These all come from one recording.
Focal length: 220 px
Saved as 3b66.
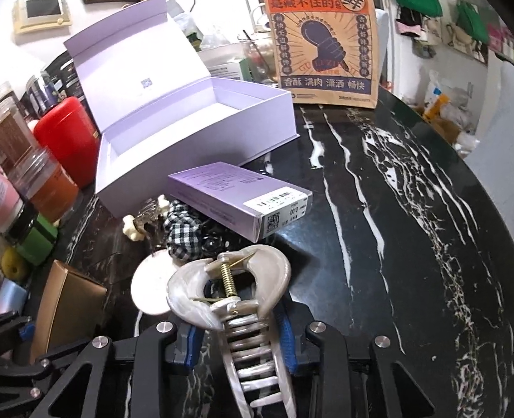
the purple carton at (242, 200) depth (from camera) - 113 mm
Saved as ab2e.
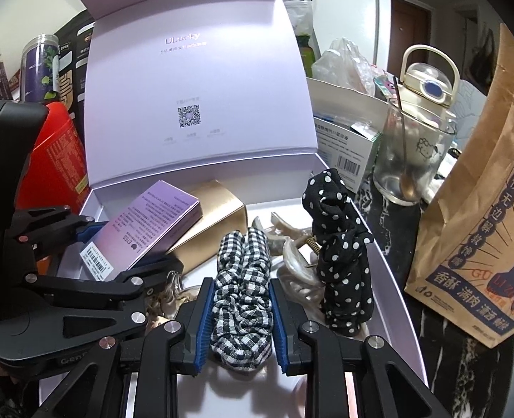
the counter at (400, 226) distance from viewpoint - 207 mm
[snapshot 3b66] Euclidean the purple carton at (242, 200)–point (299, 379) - 106 mm
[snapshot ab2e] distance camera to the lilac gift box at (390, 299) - 104 mm
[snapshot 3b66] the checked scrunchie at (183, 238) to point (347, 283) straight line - 109 mm
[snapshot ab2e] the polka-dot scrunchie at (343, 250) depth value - 92 mm
